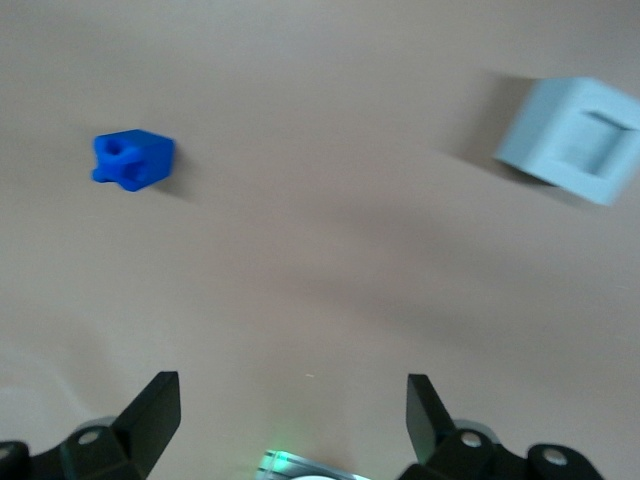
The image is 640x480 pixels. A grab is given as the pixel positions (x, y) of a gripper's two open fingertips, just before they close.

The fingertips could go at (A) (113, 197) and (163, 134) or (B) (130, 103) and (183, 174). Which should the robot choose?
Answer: A

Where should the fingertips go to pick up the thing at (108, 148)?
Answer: [[128, 123], [129, 198]]

